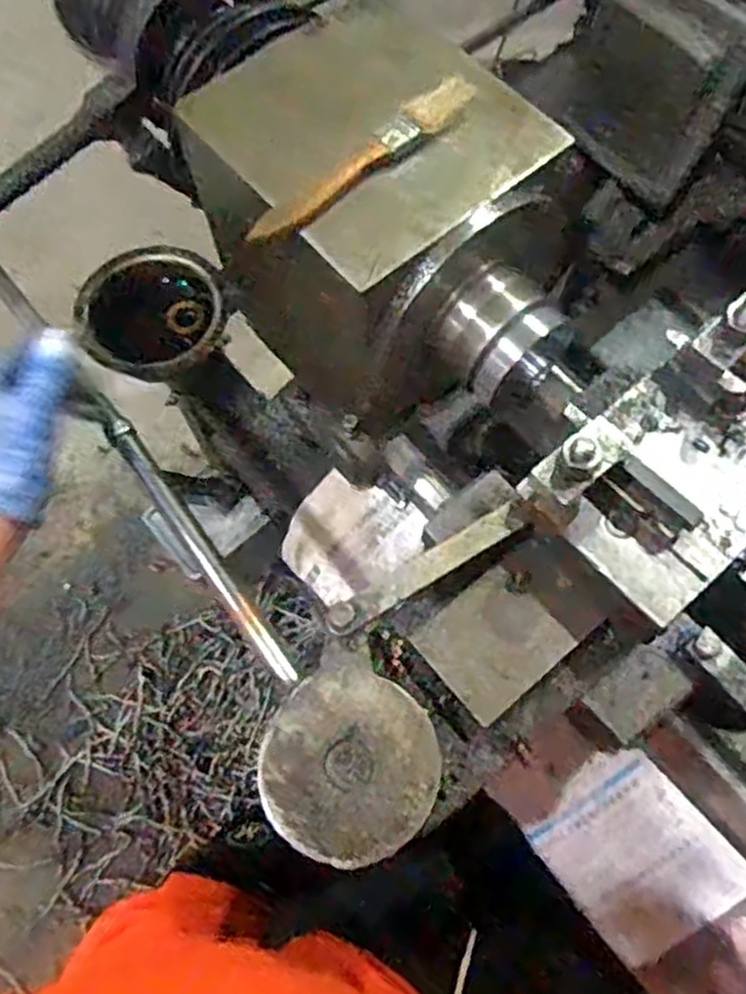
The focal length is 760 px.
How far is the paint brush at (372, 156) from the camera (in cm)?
40.5
